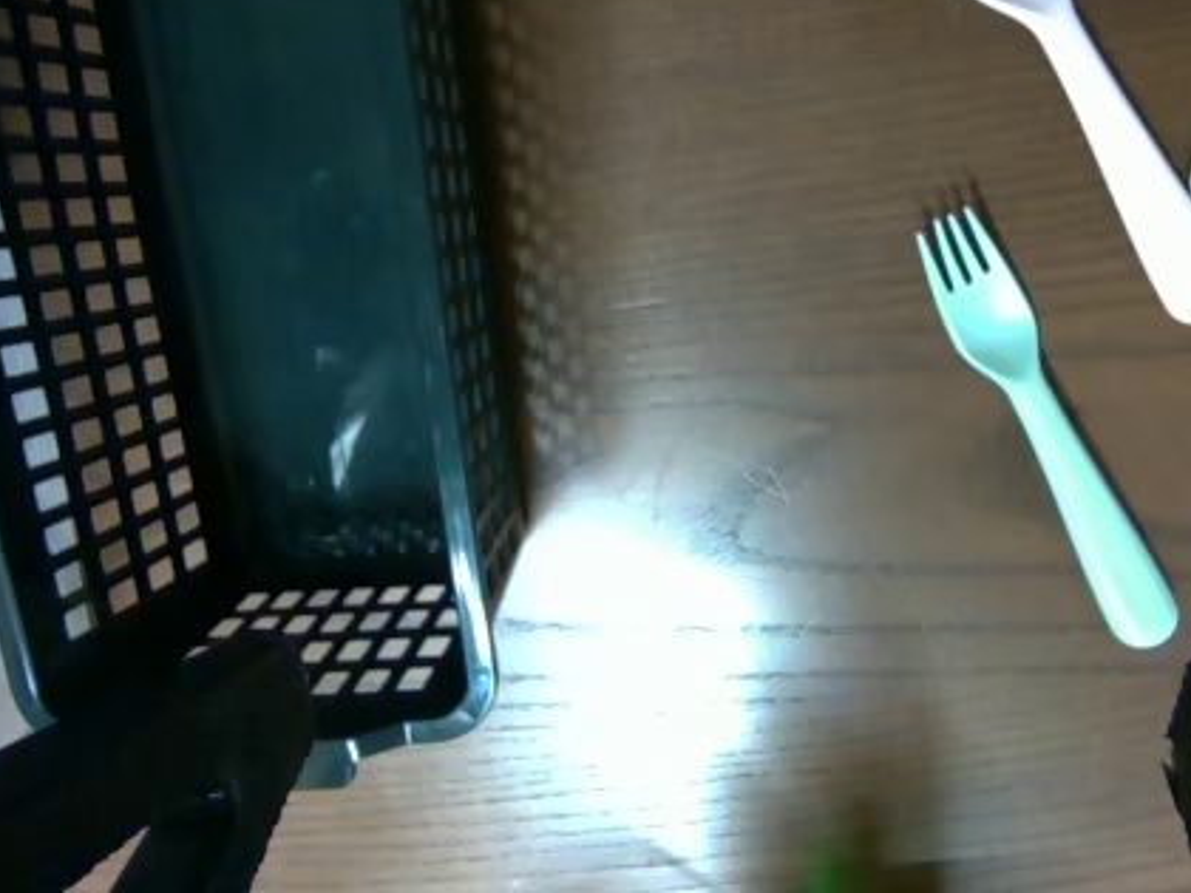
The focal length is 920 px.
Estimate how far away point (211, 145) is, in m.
0.29
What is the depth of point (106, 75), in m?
0.27
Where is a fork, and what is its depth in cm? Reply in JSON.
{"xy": [982, 301], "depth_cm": 28.3}
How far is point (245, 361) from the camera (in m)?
0.30
